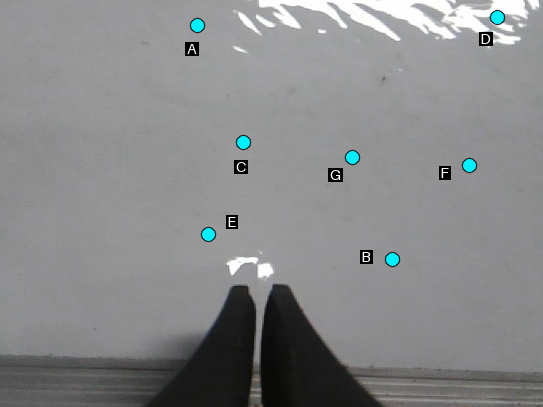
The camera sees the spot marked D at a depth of one hundred seventy millimetres.
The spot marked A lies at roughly one hundred fifty-five millimetres from the camera.
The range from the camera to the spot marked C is one hundred fifty-seven millimetres.
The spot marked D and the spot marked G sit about seventy-one millimetres from each other.
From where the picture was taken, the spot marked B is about one hundred sixty-three millimetres away.
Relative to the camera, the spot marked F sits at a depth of one hundred sixty-seven millimetres.
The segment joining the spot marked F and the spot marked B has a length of forty-one millimetres.
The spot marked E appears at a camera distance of one hundred fifty-five millimetres.
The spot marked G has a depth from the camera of one hundred sixty-one millimetres.
